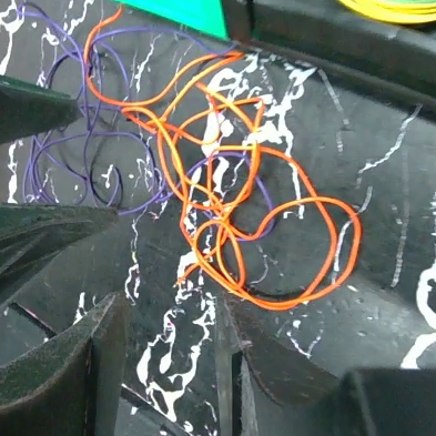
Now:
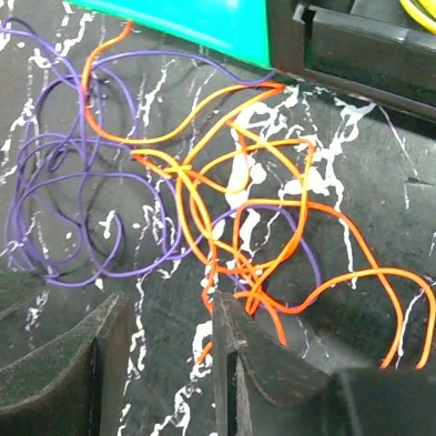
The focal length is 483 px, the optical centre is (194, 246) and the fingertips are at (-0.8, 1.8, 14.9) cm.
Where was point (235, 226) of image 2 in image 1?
[209, 172]
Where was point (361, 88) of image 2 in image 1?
[296, 54]
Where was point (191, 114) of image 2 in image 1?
[173, 80]
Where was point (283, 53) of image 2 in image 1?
[235, 27]
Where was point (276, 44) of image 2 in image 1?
[229, 20]
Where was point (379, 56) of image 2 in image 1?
[304, 28]
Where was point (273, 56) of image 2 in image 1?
[228, 29]
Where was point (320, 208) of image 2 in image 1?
[274, 153]
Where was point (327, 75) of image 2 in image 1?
[270, 44]
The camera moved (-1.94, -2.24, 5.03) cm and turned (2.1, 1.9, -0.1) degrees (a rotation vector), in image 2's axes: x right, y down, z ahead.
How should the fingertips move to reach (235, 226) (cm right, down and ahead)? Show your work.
In image 1: (209, 172)
Lens distortion: small
Without the rotation = (209, 172) rotated by (-2.1, -1.9, 0.1) degrees = (193, 190)
Parallax in x = 193 - 235 = -42 px
Pixels from centre = 193 - 194 = -1 px
Depth = (focal length * move right - pixels from centre * move ahead) / parallax = (483 * (-1.94) - (-1) * 5.03) / (-42) = (-937.02 - (-5.03)) / (-42) = -931.99 / (-42) = 22.2 cm
Right of the camera = (x - centre x) * depth / focal length = (235 - 194) * 22.2 / 483 = 1.9 cm
Down from the camera = (y - centre y) * depth / focal length = (226 - 246) * 22.2 / 483 = -0.9 cm
Offset = (right, down, depth) - fingertips = (1.9, -0.9, 22.2) - (-0.8, 1.8, 14.9) = (2.7, -2.7, 7.3) cm
Would closing now pinch that exact spot? no
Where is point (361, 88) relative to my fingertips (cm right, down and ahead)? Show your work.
In image 1: (296, 54)
Lens distortion: small
Without the rotation = (296, 54) rotated by (-2.1, -1.9, 0.1) degrees = (278, 76)
Parallax in x = 278 - 361 = -83 px
Pixels from centre = 278 - 194 = 84 px
Depth = (focal length * move right - pixels from centre * move ahead) / parallax = (483 * (-1.94) - 84 * 5.03) / (-83) = (-937.02 - 422.52) / (-83) = -1359.54 / (-83) = 16.4 cm
Right of the camera = (x - centre x) * depth / focal length = (361 - 194) * 16.4 / 483 = 5.7 cm
Down from the camera = (y - centre y) * depth / focal length = (88 - 246) * 16.4 / 483 = -5.4 cm
Offset = (right, down, depth) - fingertips = (5.7, -5.4, 16.4) - (-0.8, 1.8, 14.9) = (6.5, -7.2, 1.5) cm
Would closing now pinch that exact spot? no
